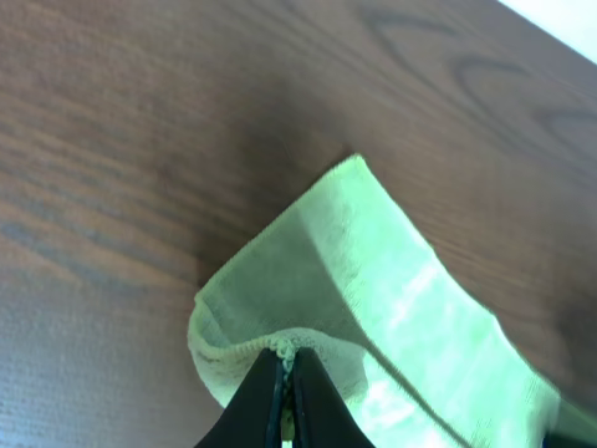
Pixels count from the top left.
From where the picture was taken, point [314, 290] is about 24.4 cm away.
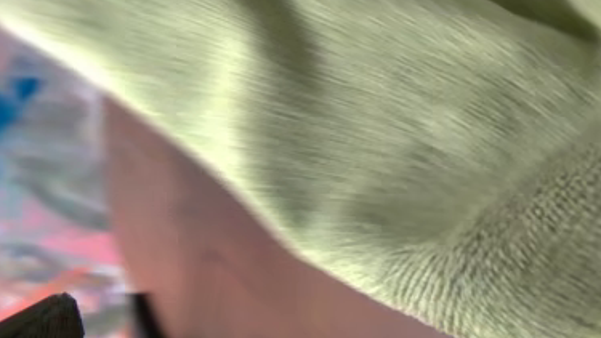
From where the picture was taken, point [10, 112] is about 109.4 cm away.
